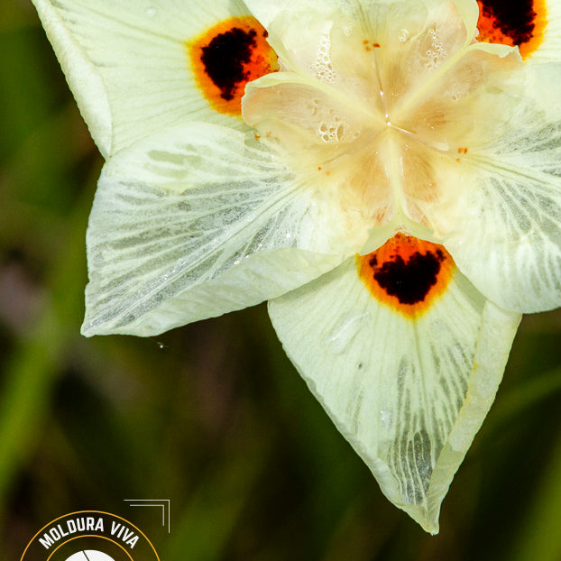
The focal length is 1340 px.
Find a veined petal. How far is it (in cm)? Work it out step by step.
Pixel: (398, 377)
Opposite edges: (318, 280), (463, 455)
Span in the image = sqrt((463 - 318)^2 + (455 - 280)^2) = 227 px
Real span: about 1.9 cm
Distance from the camera = focal length * real span / span in the image = 1340 * 1.9 / 227 = 11.2 cm
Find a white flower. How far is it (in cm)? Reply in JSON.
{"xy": [367, 117], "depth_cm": 11.7}
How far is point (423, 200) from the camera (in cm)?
11.7
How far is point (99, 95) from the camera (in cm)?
11.2
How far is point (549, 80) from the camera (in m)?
0.110
